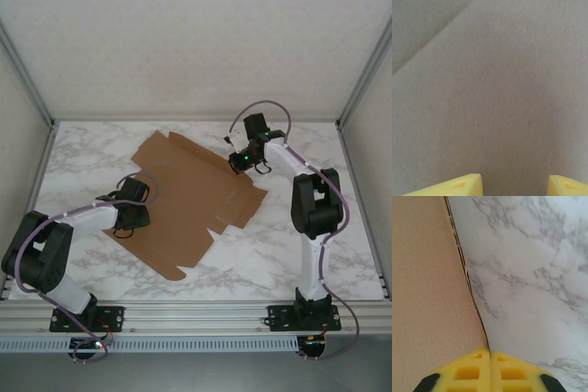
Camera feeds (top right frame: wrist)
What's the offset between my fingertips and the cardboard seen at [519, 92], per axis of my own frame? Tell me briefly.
The cardboard seen at [519, 92] is 0.1 centimeters right, 3.9 centimeters up and 1.9 centimeters forward.

